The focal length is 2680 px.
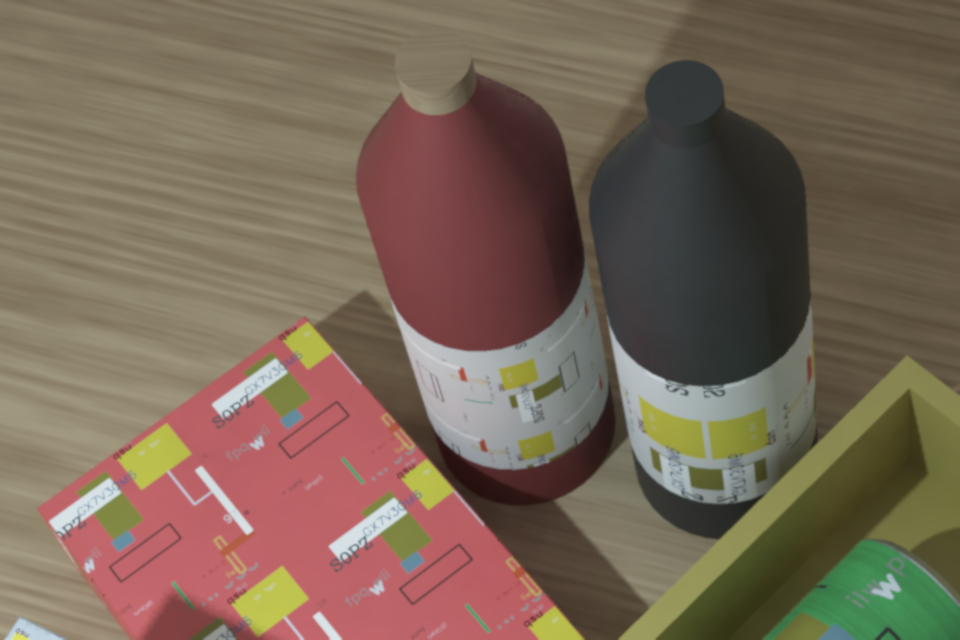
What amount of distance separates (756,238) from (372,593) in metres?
0.269

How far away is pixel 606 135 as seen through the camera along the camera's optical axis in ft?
4.545

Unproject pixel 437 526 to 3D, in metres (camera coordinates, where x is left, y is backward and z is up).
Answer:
(0.019, -1.222, -0.094)

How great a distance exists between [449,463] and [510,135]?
261 mm

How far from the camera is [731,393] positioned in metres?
1.138

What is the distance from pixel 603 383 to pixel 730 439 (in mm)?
96

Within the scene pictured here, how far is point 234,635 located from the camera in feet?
3.966

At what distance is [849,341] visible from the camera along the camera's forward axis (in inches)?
51.51

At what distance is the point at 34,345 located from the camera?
1.368 m

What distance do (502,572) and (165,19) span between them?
1.366 ft

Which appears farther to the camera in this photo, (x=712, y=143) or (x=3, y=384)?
(x=3, y=384)

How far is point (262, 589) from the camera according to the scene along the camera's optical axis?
1.218m

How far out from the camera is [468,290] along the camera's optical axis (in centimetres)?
110.8

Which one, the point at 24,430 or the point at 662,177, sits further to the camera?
the point at 24,430

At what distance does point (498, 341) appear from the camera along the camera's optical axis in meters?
1.147

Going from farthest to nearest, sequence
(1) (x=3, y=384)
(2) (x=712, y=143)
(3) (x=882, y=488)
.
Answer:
(1) (x=3, y=384), (3) (x=882, y=488), (2) (x=712, y=143)

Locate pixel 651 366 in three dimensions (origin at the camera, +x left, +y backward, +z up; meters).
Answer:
(-0.072, -1.132, -0.020)

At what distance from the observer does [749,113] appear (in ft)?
4.529

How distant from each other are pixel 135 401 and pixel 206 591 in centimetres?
15.6

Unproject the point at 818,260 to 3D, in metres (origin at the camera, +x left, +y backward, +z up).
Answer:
(-0.168, -1.333, 0.030)

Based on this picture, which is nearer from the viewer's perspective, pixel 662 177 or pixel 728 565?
pixel 662 177

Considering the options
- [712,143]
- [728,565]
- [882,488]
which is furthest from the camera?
[882,488]

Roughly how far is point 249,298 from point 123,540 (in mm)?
175
